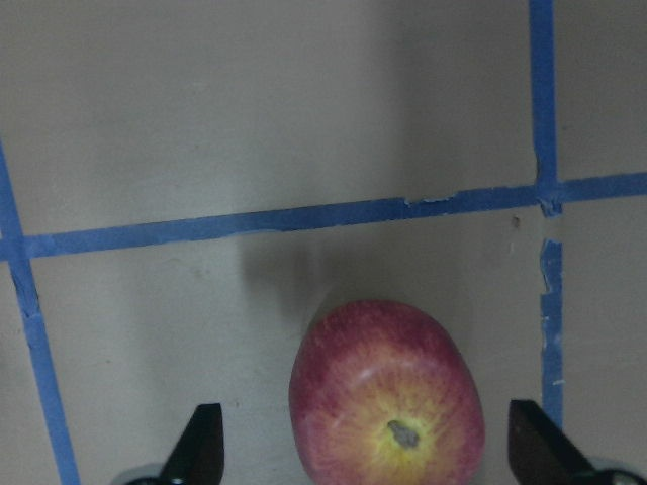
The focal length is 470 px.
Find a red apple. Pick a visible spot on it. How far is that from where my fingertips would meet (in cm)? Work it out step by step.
Where the fingertips would meet: at (362, 412), depth ~ 16.0 cm
Red apple: at (385, 406), depth ~ 15.6 cm
Ahead = object depth - fingertip depth = 15.6 - 16.0 = -0.4 cm
Right of the fingertips ~ 0.7 cm
Down from the fingertips ~ -0.3 cm
Total distance = sqrt(ahead**2 + right**2 + down**2) = sqrt((-0.4)**2 + 0.7**2 + (-0.3)**2) = 0.9 cm
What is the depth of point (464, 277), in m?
0.205
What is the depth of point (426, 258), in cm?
20.3
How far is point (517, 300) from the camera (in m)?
0.208
